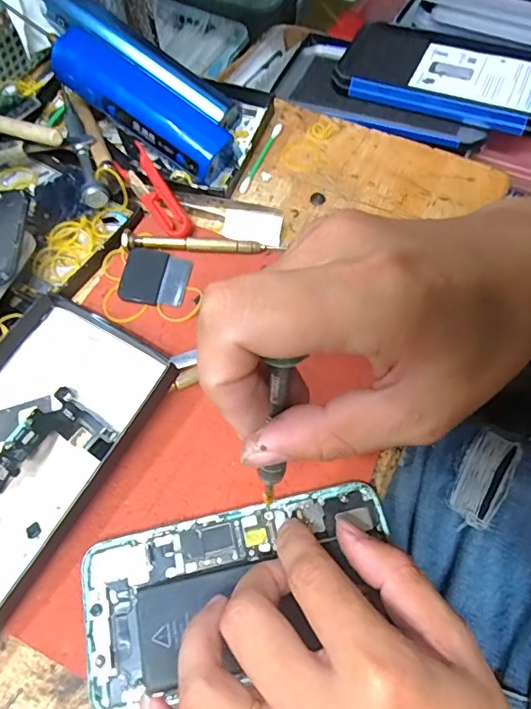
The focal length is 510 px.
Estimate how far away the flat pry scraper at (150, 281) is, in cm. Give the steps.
Opposite edges: (122, 272), (186, 289)
True size across the view ≈ 4.3 cm
Size in the image = sqrt((186 - 122)^2 + (289 - 272)^2) = 66 px
Distance from the camera = focal length * true size / size in the image = 510 * 4.3 / 66 = 33.2 cm
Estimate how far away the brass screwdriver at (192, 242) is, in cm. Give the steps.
Opposite edges: (120, 239), (281, 251)
True size across the view ≈ 10.5 cm
Size in the image = sqrt((281 - 120)^2 + (251 - 239)^2) = 161 px
Distance from the camera = focal length * true size / size in the image = 510 * 10.5 / 161 = 33.3 cm
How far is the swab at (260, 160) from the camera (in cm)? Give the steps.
Opposite edges: (281, 123), (240, 193)
True size across the view ≈ 6.1 cm
Size in the image = sqrt((281 - 240)^2 + (193 - 123)^2) = 81 px
Distance from the camera = focal length * true size / size in the image = 510 * 6.1 / 81 = 38.4 cm
